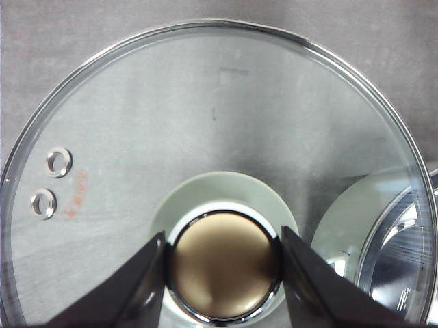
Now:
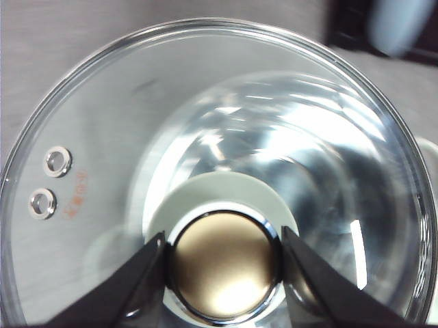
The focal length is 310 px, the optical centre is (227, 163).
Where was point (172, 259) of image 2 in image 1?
on the gripper
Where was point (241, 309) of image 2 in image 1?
moved
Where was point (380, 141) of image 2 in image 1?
out of view
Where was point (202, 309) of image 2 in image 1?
moved
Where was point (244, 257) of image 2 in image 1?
moved
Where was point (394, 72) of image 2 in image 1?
out of view
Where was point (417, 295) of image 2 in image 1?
out of view
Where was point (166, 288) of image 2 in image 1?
on the gripper
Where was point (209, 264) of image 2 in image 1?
moved
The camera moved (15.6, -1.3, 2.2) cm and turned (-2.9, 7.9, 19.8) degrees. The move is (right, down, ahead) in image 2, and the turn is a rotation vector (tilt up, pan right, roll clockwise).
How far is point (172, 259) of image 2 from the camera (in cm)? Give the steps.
In image 1: it moves with the camera, so can't triangulate
Estimated depth: about 9.6 cm
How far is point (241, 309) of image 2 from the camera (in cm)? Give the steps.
In image 1: it moved, so can't triangulate
Estimated depth: about 9.8 cm
